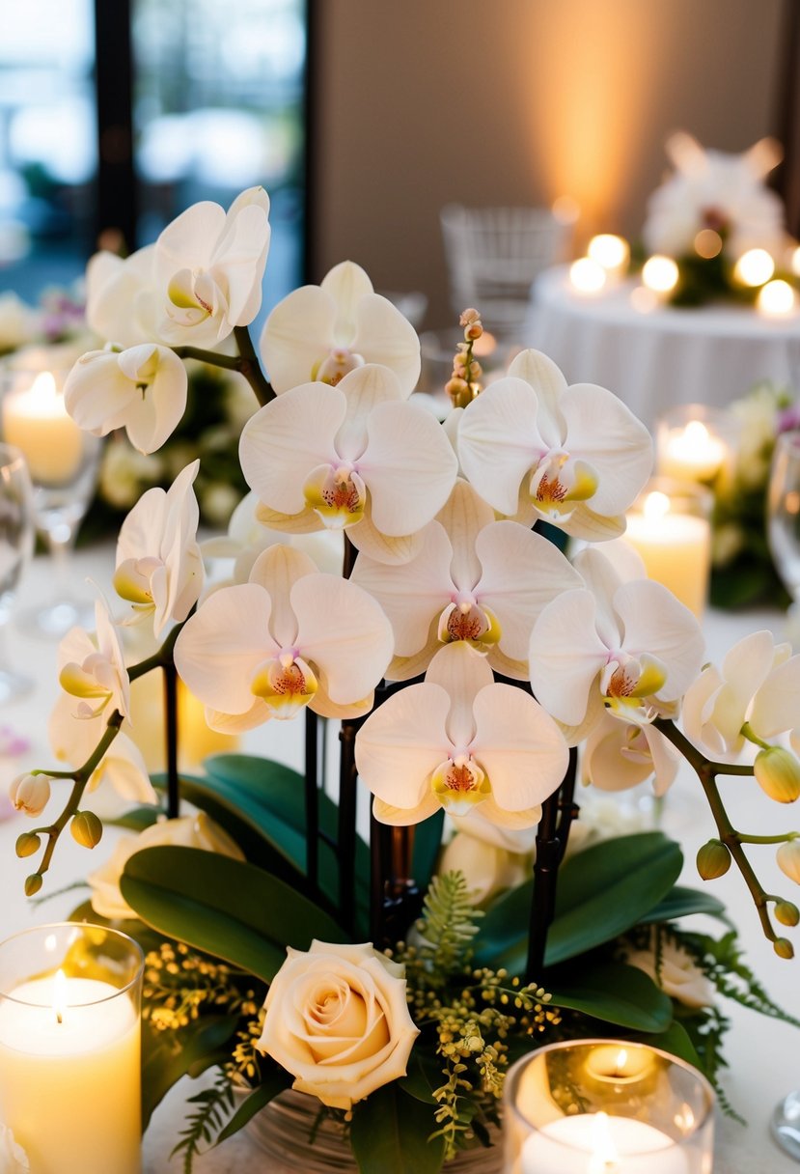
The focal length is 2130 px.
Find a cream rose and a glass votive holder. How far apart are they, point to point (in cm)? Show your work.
Cream rose: at (338, 1021), depth ≈ 93.9 cm
Glass votive holder: at (675, 537), depth ≈ 162.5 cm
Difference across the image ≈ 33.0 cm
Depth difference = 162.5 − 93.9 = 68.6 cm
Total distance = √(difference across the image² + depth difference²) = √(33.0² + 68.6²) = 76.1 cm
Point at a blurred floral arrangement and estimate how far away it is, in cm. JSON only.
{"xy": [749, 503], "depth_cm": 193.7}
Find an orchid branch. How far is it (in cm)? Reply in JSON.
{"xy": [724, 821], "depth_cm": 89.9}
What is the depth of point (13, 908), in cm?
126.4
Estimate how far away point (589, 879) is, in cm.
107.7
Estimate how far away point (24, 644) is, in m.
1.746
